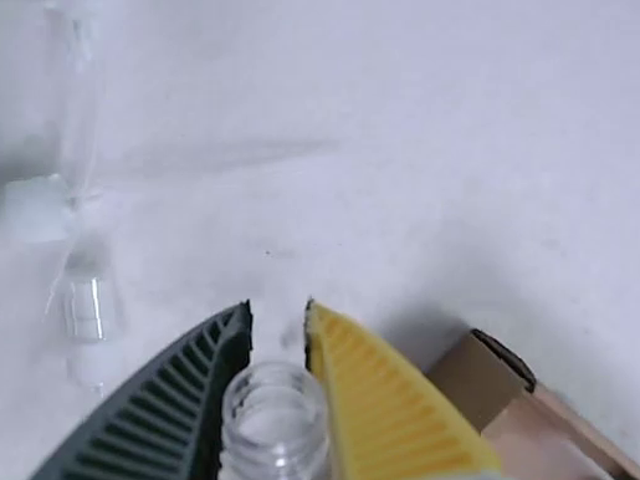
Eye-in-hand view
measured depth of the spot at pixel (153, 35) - 192 millimeters.
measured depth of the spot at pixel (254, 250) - 228 millimeters.
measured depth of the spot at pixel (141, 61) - 194 millimeters.
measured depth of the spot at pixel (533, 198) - 259 millimeters.
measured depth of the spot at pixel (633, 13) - 243 millimeters.
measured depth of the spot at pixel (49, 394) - 220 millimeters.
